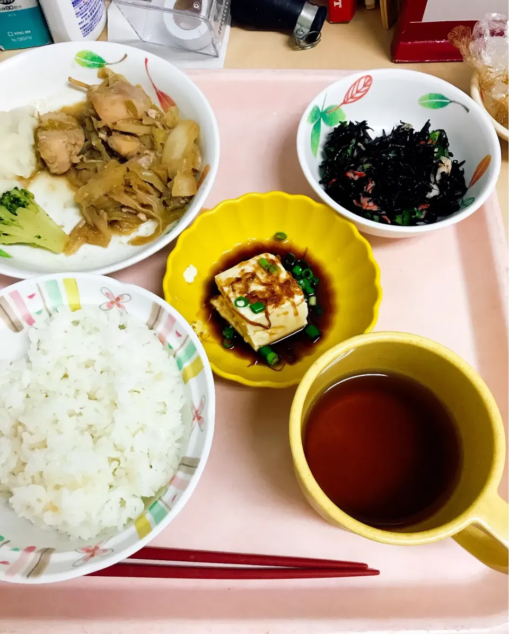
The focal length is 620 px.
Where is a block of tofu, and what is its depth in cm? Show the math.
Location: (265, 292)
Endpoints: (223, 272), (299, 329)
Apparent size = √((299 − 223)² + (329 − 272)²) = 95 px
Physical size ≈ 5.3 cm
Depth = focal length × physical size / apparent size = 620 × 5.3 / 95 = 34.6 cm
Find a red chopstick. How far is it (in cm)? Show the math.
Location: (229, 566)
Endpoints: (93, 573), (379, 573)
Apparent size = 379 − 93 = 286 px
Physical size ≈ 13.7 cm
Depth = focal length × physical size / apparent size = 620 × 13.7 / 286 = 29.7 cm
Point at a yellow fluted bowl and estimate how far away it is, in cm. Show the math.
Location: (301, 235)
Endpoints: (167, 267), (378, 279)
Apparent size = √((378 − 167)² + (279 − 267)²) = 211 px
Physical size ≈ 12.1 cm
Depth = focal length × physical size / apparent size = 620 × 12.1 / 211 = 35.6 cm
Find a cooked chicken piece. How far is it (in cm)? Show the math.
Location: (117, 101)
Endpoints: (88, 98), (151, 104)
Apparent size = √((151 − 88)² + (104 − 98)²) = 63 px
Physical size ≈ 3.9 cm
Depth = focal length × physical size / apparent size = 620 × 3.9 / 63 = 38.4 cm
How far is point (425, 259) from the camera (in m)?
0.369
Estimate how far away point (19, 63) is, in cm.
38.7
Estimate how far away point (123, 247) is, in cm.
36.7
